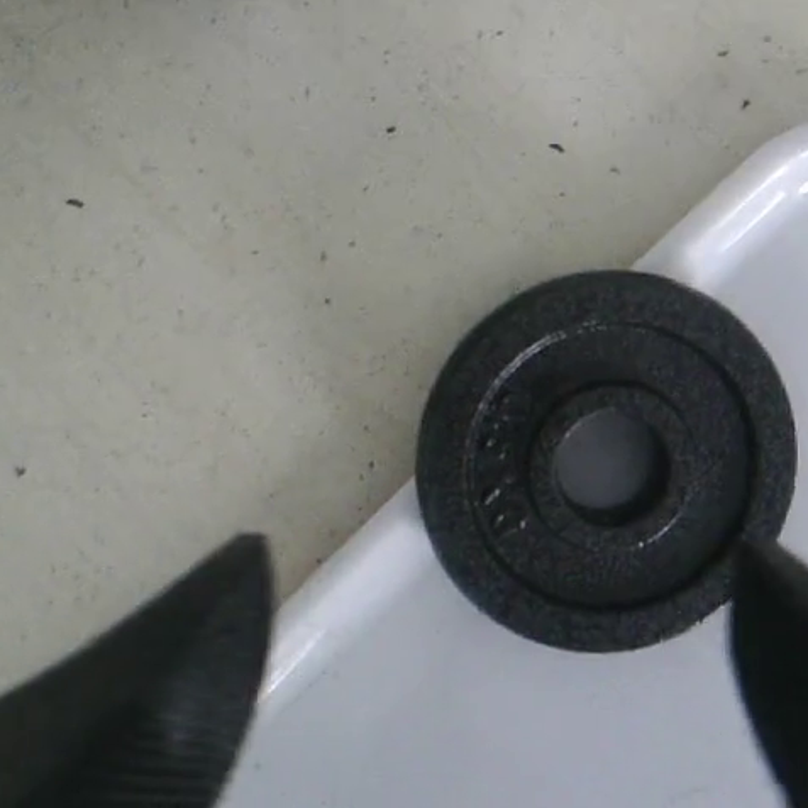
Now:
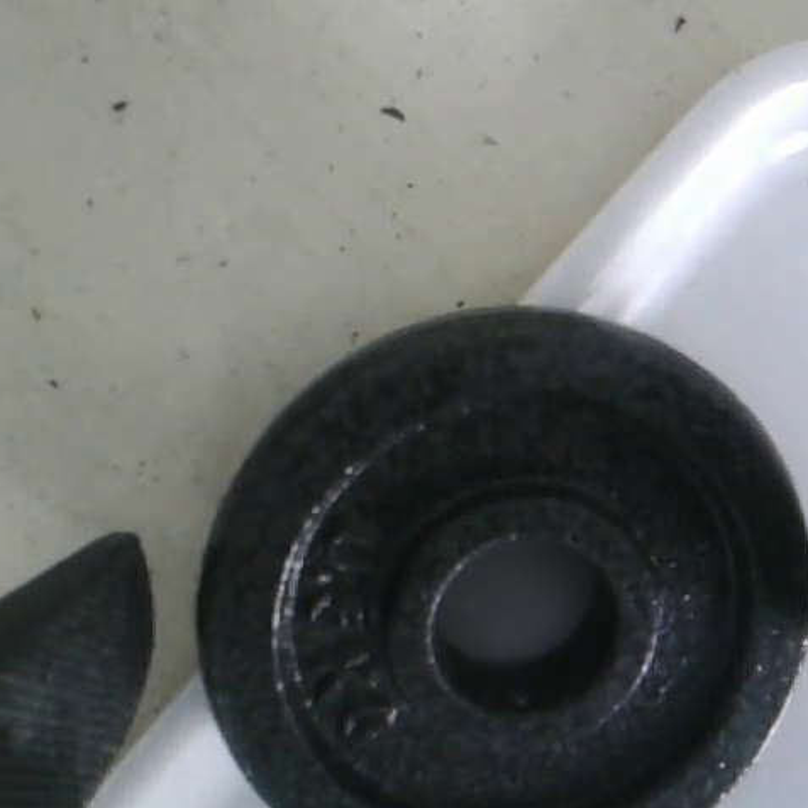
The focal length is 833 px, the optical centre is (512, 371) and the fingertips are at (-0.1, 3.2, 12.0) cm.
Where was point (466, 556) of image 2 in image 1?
[583, 418]
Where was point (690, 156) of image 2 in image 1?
[743, 187]
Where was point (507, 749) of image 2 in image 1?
[593, 548]
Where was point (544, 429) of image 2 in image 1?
[636, 345]
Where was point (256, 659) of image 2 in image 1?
[454, 465]
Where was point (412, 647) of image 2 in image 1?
[543, 472]
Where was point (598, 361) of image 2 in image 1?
[675, 304]
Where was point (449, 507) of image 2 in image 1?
[575, 387]
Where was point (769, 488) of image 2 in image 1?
[772, 396]
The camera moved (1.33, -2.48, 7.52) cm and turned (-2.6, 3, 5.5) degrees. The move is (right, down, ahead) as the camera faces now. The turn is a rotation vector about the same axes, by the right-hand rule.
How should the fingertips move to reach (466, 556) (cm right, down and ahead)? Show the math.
In image 1: (583, 418)
Lens distortion: small
With the camera's turn undone = (583, 418) rotated by (2.6, -3, -5.5) degrees = (542, 375)
Disparity in y = 375 - 556 = -181 px
Pixels from centre = 375 - 371 = 4 px
Depth = (focal length * move down - pixels from centre * move ahead) / disparity = (833 * (-2.48) - 4 * 7.52) / (-181) = (-2065.84 - 30.08) / (-181) = -2095.92 / (-181) = 11.6 cm
Right of the camera = (x - centre x) * depth / focal length = (466 - 512) * 11.6 / 833 = -0.6 cm
Down from the camera = (y - centre y) * depth / focal length = (556 - 371) * 11.6 / 833 = 2.6 cm
From the fingertips = (right, down, depth) - fingertips = (-0.6, 2.6, 11.6) - (-0.1, 3.2, 12.0) = (-0.5, -0.6, -0.4) cm
If I closed now, would that point be between the fingertips? yes
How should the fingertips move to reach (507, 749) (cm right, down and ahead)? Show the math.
In image 1: (593, 548)
Lens distortion: small
With the camera's turn undone = (593, 548) rotated by (2.6, -3, -5.5) degrees = (563, 502)
Disparity in y = 502 - 749 = -247 px
Pixels from centre = 502 - 371 = 131 px
Depth = (focal length * move down - pixels from centre * move ahead) / disparity = (833 * (-2.48) - 131 * 7.52) / (-247) = (-2065.84 - 985.12) / (-247) = -3050.96 / (-247) = 12.4 cm
Right of the camera = (x - centre x) * depth / focal length = (507 - 512) * 12.4 / 833 = -0.1 cm
Down from the camera = (y - centre y) * depth / focal length = (749 - 371) * 12.4 / 833 = 5.6 cm
From the fingertips = (right, down, depth) - fingertips = (-0.1, 5.6, 12.4) - (-0.1, 3.2, 12.0) = (0.0, 2.4, 0.4) cm
If I closed now, would that point be between the fingertips? no
